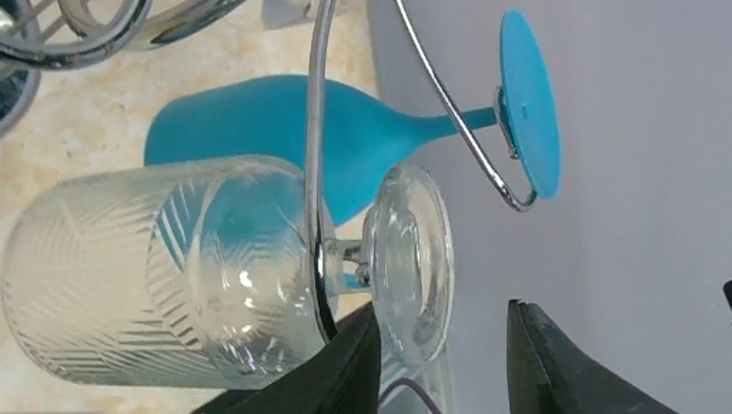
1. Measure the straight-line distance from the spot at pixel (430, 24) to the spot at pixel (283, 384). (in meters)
About 0.684 meters, straight-line.
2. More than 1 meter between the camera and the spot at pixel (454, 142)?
No
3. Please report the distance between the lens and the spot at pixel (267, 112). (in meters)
Its depth is about 0.282 meters.
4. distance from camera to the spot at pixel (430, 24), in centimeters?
That's 73.0 centimeters.
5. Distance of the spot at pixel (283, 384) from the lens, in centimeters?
Close to 9.6 centimeters.
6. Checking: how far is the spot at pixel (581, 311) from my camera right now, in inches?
Roughly 27.4 inches.
